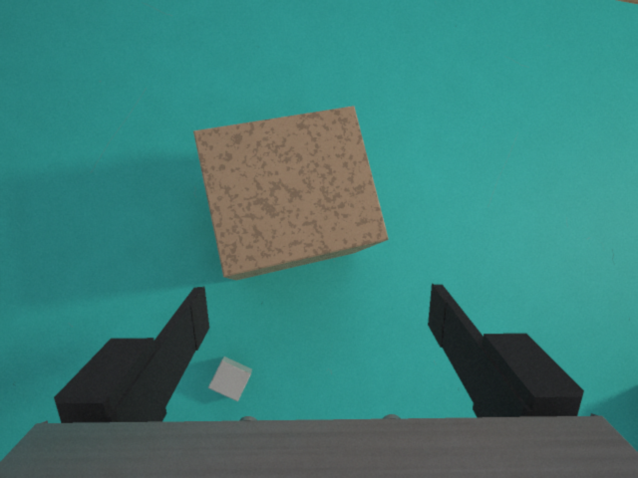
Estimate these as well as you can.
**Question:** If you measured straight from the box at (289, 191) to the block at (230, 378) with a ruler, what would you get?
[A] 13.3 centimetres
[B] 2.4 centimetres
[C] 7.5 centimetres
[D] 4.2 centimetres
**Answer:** [A]

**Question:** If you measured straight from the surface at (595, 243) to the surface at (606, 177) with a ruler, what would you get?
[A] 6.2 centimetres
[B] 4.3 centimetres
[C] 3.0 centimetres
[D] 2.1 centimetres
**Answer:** [A]

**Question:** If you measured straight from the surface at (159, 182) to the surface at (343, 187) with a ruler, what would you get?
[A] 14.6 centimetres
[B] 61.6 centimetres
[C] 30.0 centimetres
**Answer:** [A]

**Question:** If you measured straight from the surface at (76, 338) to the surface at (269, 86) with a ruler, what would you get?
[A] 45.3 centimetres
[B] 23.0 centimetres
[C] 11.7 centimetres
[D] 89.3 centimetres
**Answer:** [B]

